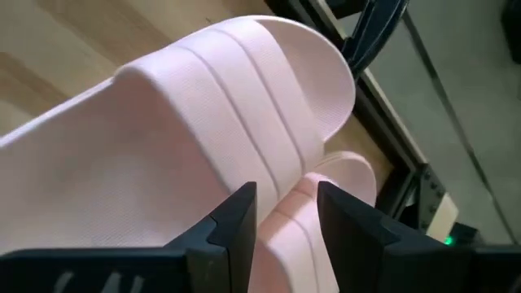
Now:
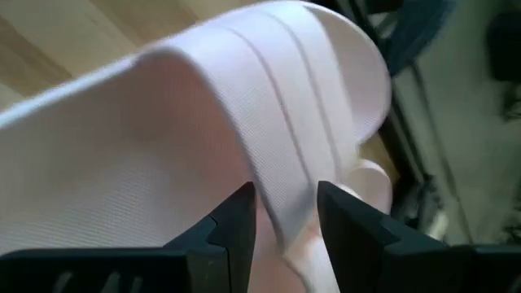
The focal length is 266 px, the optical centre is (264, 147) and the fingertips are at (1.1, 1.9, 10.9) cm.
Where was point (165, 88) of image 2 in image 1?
[141, 98]
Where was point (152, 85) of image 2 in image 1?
[130, 97]
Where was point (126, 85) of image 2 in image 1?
[109, 98]
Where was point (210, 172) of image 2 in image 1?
[190, 171]
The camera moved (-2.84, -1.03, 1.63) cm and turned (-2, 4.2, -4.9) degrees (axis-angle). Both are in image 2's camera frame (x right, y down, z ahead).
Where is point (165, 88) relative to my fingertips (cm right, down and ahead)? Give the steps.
Match in image 1: (141, 98)
Lens distortion: small
Without the rotation = (141, 98) rotated by (2, -4.2, 4.9) degrees = (121, 75)
Shift in x = 121 - 165 = -44 px
Pixels from centre = 121 - 264 = -143 px
Depth = (focal length · move right - pixels from centre · move ahead) / shift = (266 · (-2.84) - (-143) · 1.63) / (-44) = (-755.44 - (-233.09)) / (-44) = -522.35 / (-44) = 11.9 cm
Right of the camera = (x - centre x) · depth / focal length = (165 - 264) · 11.9 / 266 = -4.4 cm
Down from the camera = (y - centre y) · depth / focal length = (88 - 147) · 11.9 / 266 = -2.6 cm
Offset = (right, down, depth) - fingertips = (-4.4, -2.6, 11.9) - (1.1, 1.9, 10.9) = (-5.5, -4.5, 1.0) cm
Between the fingers? no
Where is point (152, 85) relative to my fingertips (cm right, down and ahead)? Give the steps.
Match in image 1: (130, 97)
Lens distortion: small
Without the rotation = (130, 97) rotated by (2, -4.2, 4.9) degrees = (109, 72)
Shift in x = 109 - 152 = -43 px
Pixels from centre = 109 - 264 = -155 px
Depth = (focal length · move right - pixels from centre · move ahead) / shift = (266 · (-2.84) - (-155) · 1.63) / (-43) = (-755.44 - (-252.65)) / (-43) = -502.79 / (-43) = 11.7 cm
Right of the camera = (x - centre x) · depth / focal length = (152 - 264) · 11.7 / 266 = -4.9 cm
Down from the camera = (y - centre y) · depth / focal length = (85 - 147) · 11.7 / 266 = -2.7 cm
Offset = (right, down, depth) - fingertips = (-4.9, -2.7, 11.7) - (1.1, 1.9, 10.9) = (-6.0, -4.6, 0.8) cm
Between the fingers? no
